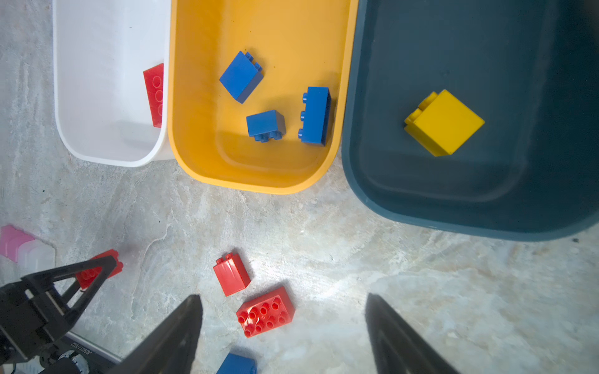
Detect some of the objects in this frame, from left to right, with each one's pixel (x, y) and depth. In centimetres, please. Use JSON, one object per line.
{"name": "white plastic bin", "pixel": [103, 49], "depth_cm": 27.9}
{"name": "blue toy brick", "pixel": [241, 77], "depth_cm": 22.8}
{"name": "blue toy brick", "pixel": [263, 127], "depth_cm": 20.9}
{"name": "yellow plastic bin", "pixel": [298, 45], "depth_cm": 22.5}
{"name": "blue toy brick", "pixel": [315, 118], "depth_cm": 19.5}
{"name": "yellow toy brick", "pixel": [441, 123], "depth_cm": 16.8}

